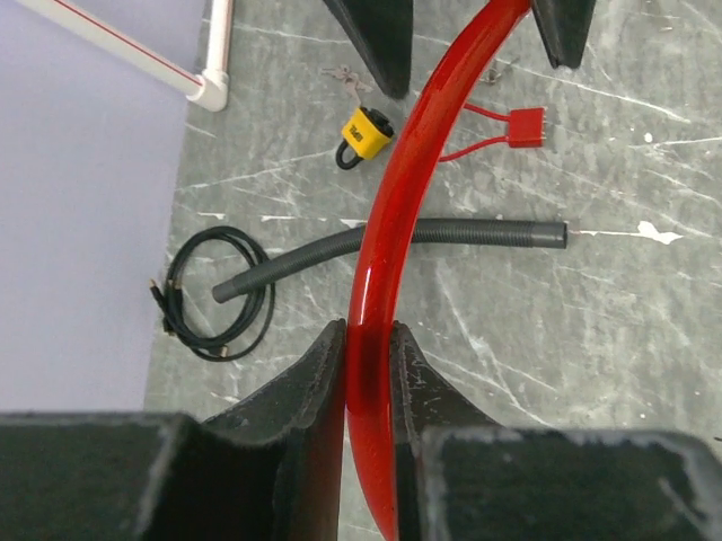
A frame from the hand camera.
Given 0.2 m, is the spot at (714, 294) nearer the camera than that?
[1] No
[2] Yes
1
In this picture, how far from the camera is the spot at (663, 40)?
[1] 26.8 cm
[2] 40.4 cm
2
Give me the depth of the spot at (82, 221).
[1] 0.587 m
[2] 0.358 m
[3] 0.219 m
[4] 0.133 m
1
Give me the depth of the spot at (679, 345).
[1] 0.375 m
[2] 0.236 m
1
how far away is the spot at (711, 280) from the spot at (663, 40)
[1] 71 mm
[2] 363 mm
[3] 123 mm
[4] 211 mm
4
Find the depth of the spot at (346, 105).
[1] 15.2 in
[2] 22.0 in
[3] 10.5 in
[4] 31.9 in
2
